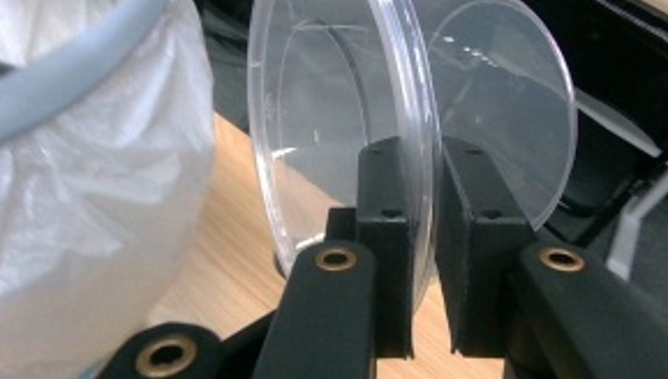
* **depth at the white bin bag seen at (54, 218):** 15.7 cm
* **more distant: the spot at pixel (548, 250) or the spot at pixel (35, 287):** the spot at pixel (35, 287)
